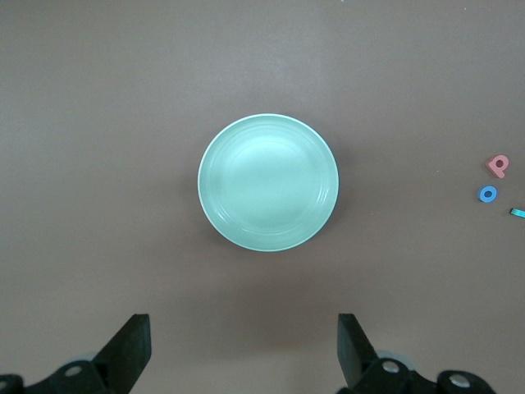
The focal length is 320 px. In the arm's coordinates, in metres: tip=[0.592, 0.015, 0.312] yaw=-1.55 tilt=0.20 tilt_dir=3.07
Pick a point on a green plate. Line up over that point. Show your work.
Green plate: pixel (268, 180)
Where the gripper would land: (261, 181)
Gap right in the image: about 0.010 m
Gap up in the image: about 0.000 m
Image right, in the arm's axes = (cos(yaw), sin(yaw)) = (cos(-1.55), sin(-1.55)) = (0.021, -1.000)
Image up, in the arm's axes = (-sin(yaw), cos(yaw)) = (1.000, 0.021)
Move = gap right * image right + gap up * image up = 0.010 * (0.021, -1.000) + 0.000 * (1.000, 0.021) = (0.000, -0.010) m
Target = tip + move = (0.592, 0.015) + (0.000, -0.010) = (0.592, 0.005) m
Length of the move = sqrt(0.000^2 + (-0.010)^2) = 0.010 m
Already lined up (within 0.02 m)? 0.010 < 0.02, so yes
